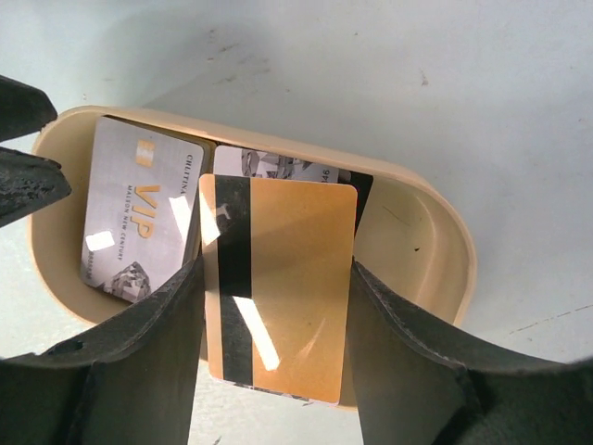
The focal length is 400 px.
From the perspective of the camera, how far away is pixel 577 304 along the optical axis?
0.181 metres

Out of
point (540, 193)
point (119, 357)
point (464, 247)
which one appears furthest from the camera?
point (540, 193)

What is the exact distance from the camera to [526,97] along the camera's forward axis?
0.164 meters

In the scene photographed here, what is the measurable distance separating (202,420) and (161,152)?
0.168m

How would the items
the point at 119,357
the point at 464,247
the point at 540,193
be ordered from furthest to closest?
the point at 540,193 > the point at 464,247 > the point at 119,357

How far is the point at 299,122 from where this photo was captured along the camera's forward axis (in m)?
0.184

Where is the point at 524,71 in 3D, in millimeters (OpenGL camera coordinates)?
(91, 60, -162)

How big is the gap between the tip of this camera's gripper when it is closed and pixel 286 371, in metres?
0.039

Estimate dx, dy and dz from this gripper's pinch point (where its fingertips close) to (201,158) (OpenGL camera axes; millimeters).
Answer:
(-33, 44, -22)

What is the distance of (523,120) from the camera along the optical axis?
0.167 metres

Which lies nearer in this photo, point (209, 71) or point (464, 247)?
point (464, 247)

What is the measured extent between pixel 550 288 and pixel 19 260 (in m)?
0.292

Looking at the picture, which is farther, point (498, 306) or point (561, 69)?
point (498, 306)

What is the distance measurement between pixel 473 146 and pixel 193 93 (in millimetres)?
130

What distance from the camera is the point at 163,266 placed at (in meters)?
0.188

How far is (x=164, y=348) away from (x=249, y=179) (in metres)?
0.062

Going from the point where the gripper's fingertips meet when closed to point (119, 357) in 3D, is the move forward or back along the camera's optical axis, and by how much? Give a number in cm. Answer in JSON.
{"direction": "back", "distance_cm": 8.5}

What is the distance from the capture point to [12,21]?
200mm

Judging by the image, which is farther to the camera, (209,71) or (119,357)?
(209,71)

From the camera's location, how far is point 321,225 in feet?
0.429

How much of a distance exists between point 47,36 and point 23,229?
112 millimetres

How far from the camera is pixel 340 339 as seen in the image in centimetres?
14.2

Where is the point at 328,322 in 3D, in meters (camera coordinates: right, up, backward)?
(0.011, -0.035, -0.140)

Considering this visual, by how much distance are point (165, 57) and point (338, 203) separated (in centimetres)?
12.3

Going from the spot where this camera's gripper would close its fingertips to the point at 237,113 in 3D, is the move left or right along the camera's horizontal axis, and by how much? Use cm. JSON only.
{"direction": "left", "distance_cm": 2.0}

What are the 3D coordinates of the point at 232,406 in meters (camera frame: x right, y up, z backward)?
(-0.038, -0.109, -0.235)

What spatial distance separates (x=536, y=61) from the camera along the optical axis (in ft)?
0.526
